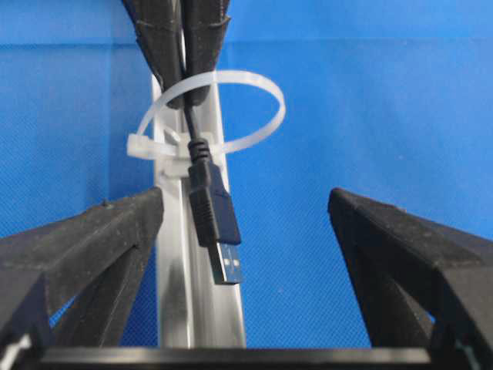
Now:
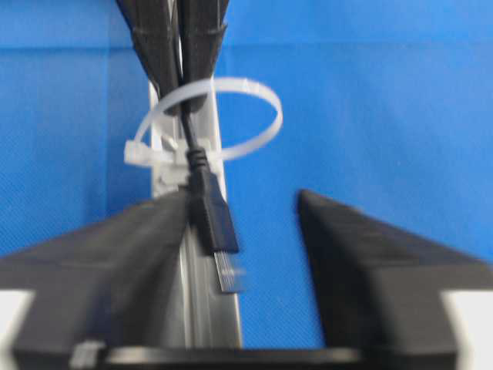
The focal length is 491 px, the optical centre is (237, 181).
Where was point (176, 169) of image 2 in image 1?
[178, 162]
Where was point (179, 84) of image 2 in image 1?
[182, 77]
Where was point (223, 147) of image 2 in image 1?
[226, 141]
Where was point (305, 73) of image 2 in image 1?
[306, 70]
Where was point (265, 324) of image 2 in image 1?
[267, 316]
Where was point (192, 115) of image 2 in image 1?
[194, 107]
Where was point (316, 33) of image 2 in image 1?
[317, 31]
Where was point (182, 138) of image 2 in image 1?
[185, 131]
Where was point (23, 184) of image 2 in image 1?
[25, 178]
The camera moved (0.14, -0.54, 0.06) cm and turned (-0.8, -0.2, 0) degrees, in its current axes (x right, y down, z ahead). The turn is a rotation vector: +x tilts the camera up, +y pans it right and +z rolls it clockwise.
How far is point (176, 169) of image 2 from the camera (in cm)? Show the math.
Match in image 1: (178, 162)
Lens distortion: small
With the camera's turn undone = (178, 162) rotated by (0.8, 0.2, 0) degrees = (180, 155)
Parallax in y = 155 - 169 = -14 px
Pixels from centre = 155 - 181 = -26 px
Depth = (focal length * move down - pixels from centre * move ahead) / parallax = (491 * (-0.54) - (-26) * 0.06) / (-14) = (-265.14 - (-1.56)) / (-14) = -263.58 / (-14) = 18.8 cm
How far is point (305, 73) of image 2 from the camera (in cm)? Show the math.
Match in image 1: (306, 70)
Lens distortion: small
With the camera's turn undone = (306, 70) rotated by (0.8, 0.2, 0) degrees = (308, 63)
Parallax in y = 63 - 73 = -10 px
Pixels from centre = 63 - 181 = -118 px
Depth = (focal length * move down - pixels from centre * move ahead) / parallax = (491 * (-0.54) - (-118) * 0.06) / (-10) = (-265.14 - (-7.08)) / (-10) = -258.06 / (-10) = 25.8 cm
